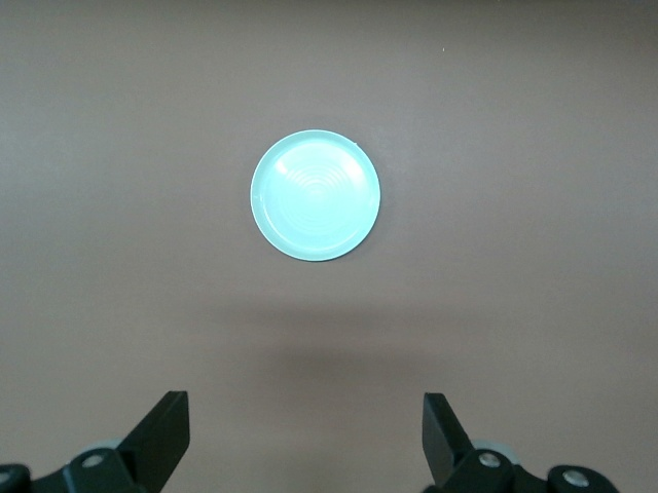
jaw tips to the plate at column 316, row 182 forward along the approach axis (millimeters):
423
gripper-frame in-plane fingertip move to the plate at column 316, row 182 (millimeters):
left 14, up 125
